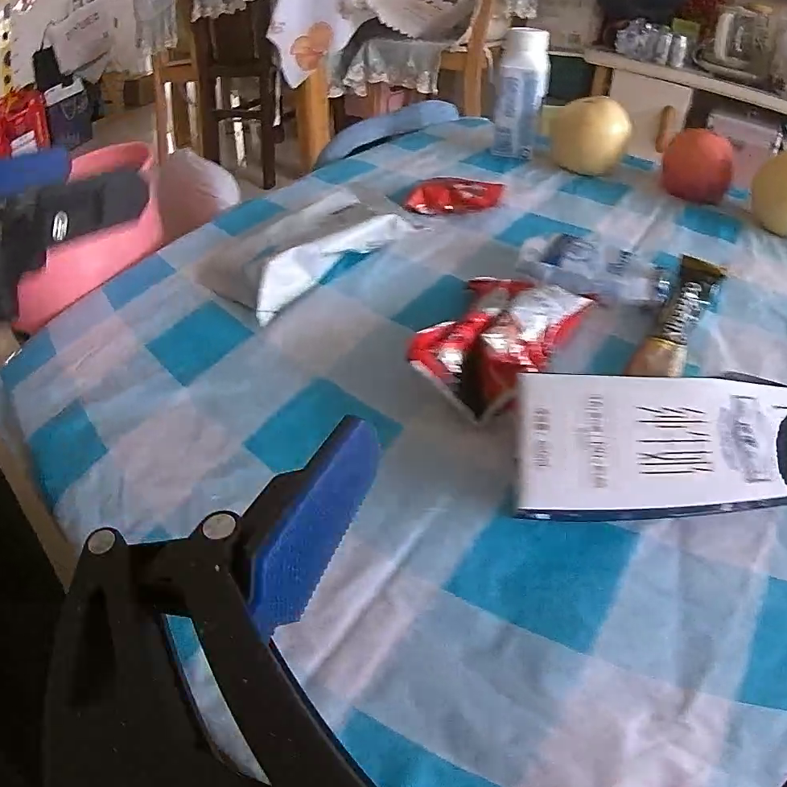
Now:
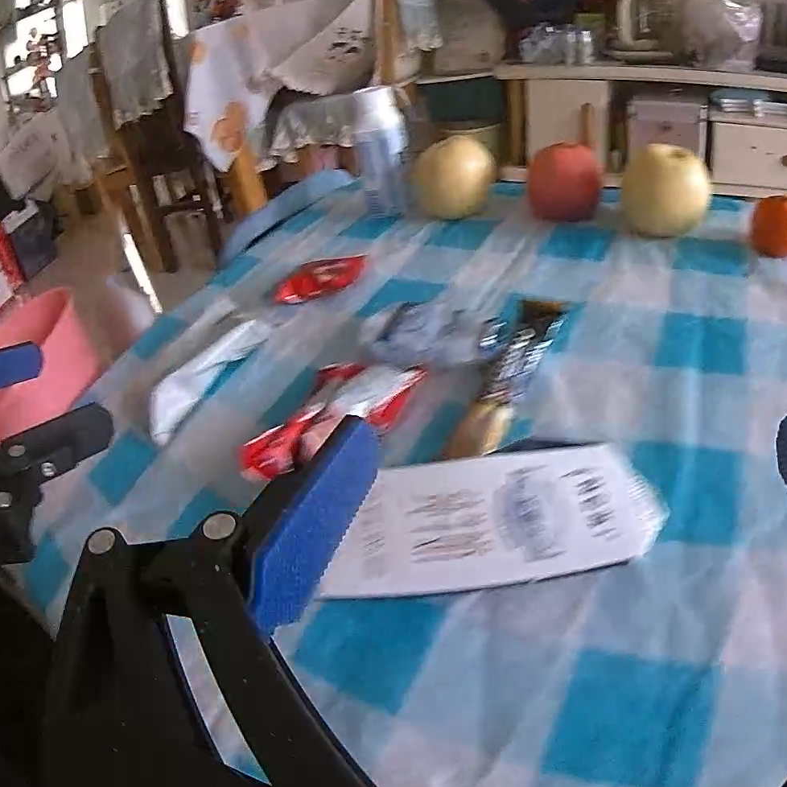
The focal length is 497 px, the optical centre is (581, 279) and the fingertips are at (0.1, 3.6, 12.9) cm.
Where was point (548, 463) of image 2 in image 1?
[757, 395]
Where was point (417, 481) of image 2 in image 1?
[639, 392]
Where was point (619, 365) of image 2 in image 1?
[768, 333]
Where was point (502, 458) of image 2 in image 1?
[720, 383]
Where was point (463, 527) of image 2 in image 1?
[690, 443]
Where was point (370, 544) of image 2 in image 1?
[591, 452]
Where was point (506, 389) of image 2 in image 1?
[680, 331]
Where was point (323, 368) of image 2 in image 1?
[471, 280]
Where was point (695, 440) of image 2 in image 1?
out of view
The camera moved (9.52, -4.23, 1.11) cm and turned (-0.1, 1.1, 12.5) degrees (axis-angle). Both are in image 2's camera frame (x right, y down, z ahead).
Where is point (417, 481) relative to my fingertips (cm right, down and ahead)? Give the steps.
Same point in image 1: (639, 392)
Lens distortion: too large to triangulate
Depth: about 17.7 cm
Right of the camera: about -6.5 cm
Down from the camera: about 8.0 cm
Offset = (right, down, depth) - fingertips = (-6.5, 8.0, 17.7) - (0.1, 3.6, 12.9) = (-6.6, 4.4, 4.8) cm
Is that point where the fingertips would close? no
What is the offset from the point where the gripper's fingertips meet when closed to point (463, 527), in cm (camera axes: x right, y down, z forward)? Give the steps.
Same point in image 1: (690, 443)
Lens distortion: too large to triangulate
Depth: about 16.9 cm
Right of the camera: about -4.5 cm
Down from the camera: about 9.5 cm
Offset = (right, down, depth) - fingertips = (-4.5, 9.5, 16.9) - (0.1, 3.6, 12.9) = (-4.6, 5.9, 4.0) cm
Is that point where the fingertips would close? no
